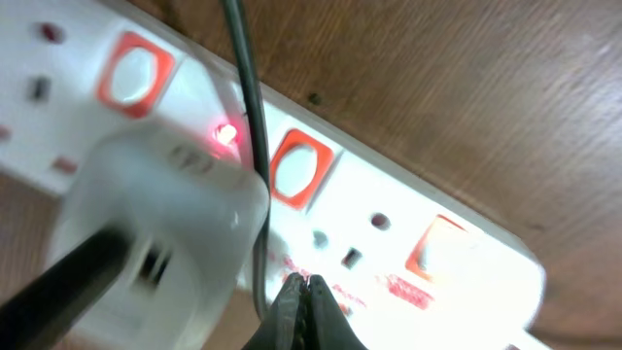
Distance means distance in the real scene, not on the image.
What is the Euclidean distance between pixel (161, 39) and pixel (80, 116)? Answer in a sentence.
They're about 35 mm apart.
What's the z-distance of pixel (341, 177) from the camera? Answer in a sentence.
Its depth is about 99 mm.
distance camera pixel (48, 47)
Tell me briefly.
Roughly 88 mm.
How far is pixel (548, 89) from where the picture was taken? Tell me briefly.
104 mm or so.
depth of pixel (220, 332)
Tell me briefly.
Maybe 173 mm.
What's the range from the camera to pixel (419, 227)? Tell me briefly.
Roughly 103 mm.
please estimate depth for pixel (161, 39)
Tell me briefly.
Somewhere near 89 mm.
